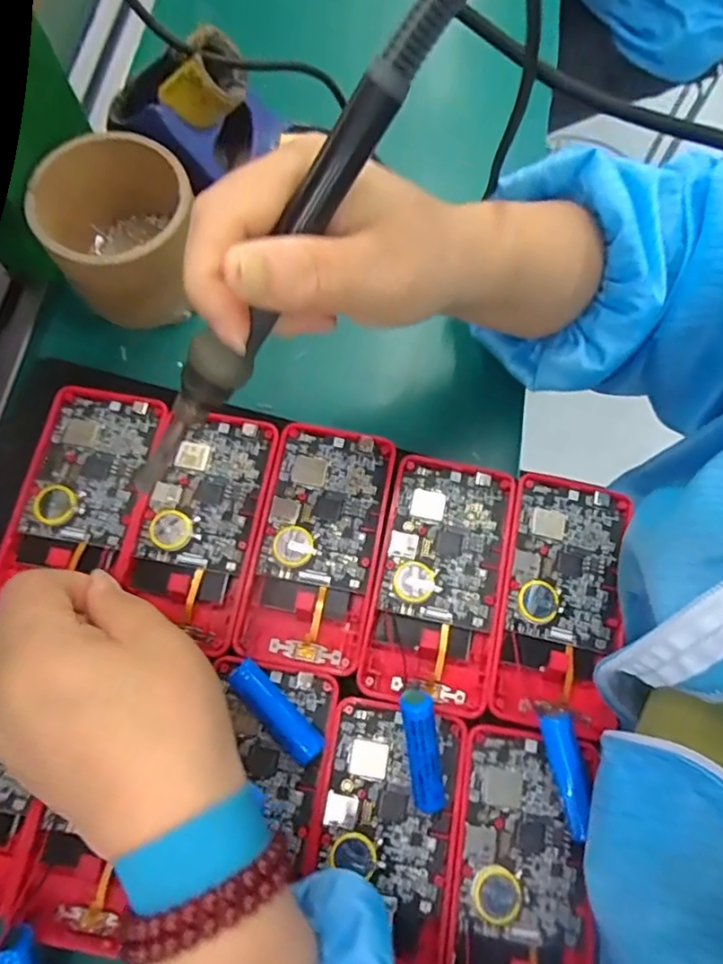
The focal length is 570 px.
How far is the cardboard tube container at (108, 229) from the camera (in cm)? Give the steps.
Edges: (115, 132), (116, 326)
Real size: about 11.1 cm
Size in pixels = sqrt((116 - 115)^2 + (326 - 132)^2) = 194 px
Depth = focal length * real size / size in pixels = 570 * 11.1 / 194 = 32.6 cm
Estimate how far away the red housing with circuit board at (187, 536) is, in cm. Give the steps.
Edges: (266, 421), (210, 659)
Real size: about 12.7 cm
Size in pixels = sqrt((266 - 210)^2 + (659 - 421)^2) = 244 px
Depth = focal length * real size / size in pixels = 570 * 12.7 / 244 = 29.7 cm
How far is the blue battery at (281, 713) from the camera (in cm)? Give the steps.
Edges: (235, 666), (317, 758)
Real size: about 5.7 cm
Size in pixels = sqrt((317 - 235)^2 + (758 - 666)^2) = 123 px
Depth = focal length * real size / size in pixels = 570 * 5.7 / 123 = 26.4 cm
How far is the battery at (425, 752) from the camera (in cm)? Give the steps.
Edges: (414, 687), (431, 815)
Real size: about 5.6 cm
Size in pixels = sqrt((431 - 414)^2 + (815 - 687)^2) = 129 px
Depth = focal length * real size / size in pixels = 570 * 5.6 / 129 = 24.7 cm
